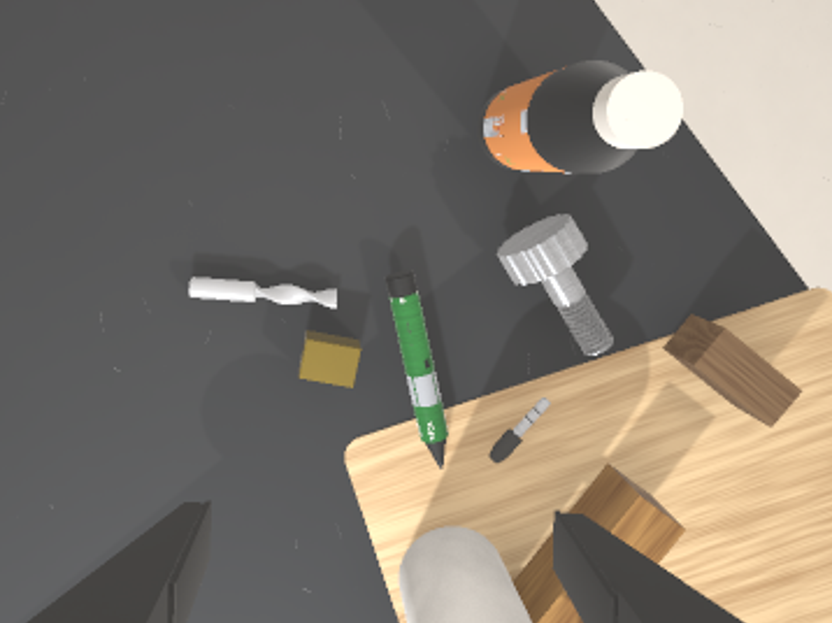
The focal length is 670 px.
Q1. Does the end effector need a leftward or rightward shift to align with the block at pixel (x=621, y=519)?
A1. Right

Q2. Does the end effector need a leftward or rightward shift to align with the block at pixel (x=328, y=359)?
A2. Left

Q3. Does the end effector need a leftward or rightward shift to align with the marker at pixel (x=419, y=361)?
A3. Right

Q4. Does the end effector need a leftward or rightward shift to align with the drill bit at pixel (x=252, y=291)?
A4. Left

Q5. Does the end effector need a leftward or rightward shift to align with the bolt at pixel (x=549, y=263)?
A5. Right

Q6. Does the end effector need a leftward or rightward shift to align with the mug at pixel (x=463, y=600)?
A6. Right

